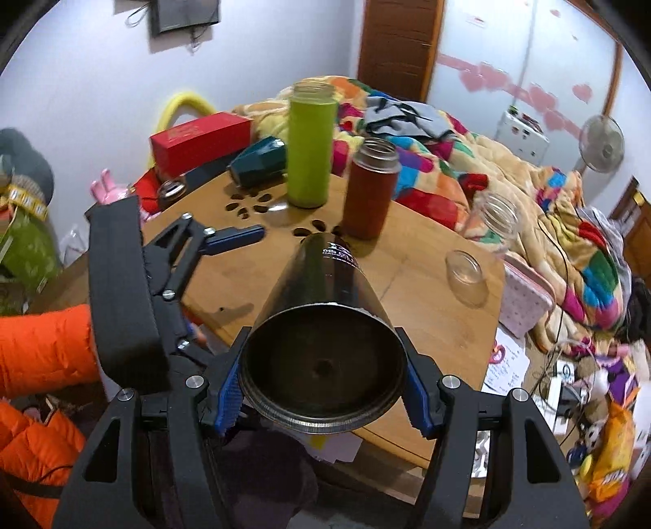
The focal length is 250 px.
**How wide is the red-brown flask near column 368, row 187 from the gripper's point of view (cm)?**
It's about 5.7 centimeters across.

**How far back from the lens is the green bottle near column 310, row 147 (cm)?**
It's roughly 29.7 centimeters from the lens.

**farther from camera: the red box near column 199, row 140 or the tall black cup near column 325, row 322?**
The red box sits farther back.

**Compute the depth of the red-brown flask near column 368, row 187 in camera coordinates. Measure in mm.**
276 millimeters or so.

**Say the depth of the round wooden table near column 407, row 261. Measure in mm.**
Depth: 325 millimeters.

